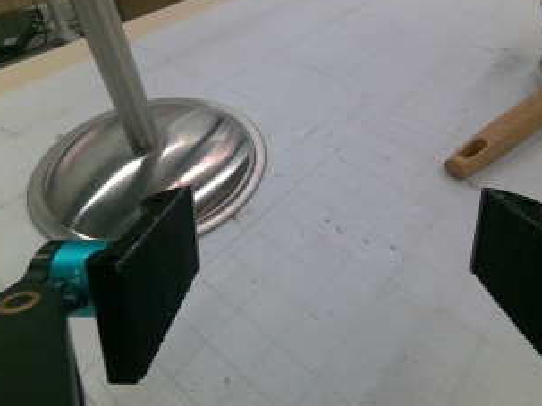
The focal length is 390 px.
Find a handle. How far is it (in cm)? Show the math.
Pixel: (508, 131)
Endpoints: (499, 118), (517, 143)
Size in the image = √((517 - 499)² + (143 - 118)²) = 31 px
Actual size ≈ 2.0 cm
Distance from the camera = focal length · actual size / size in the image = 390 · 2.0 / 31 = 25.2 cm
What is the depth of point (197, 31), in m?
0.401
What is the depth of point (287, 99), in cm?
31.0
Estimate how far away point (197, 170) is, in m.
0.244
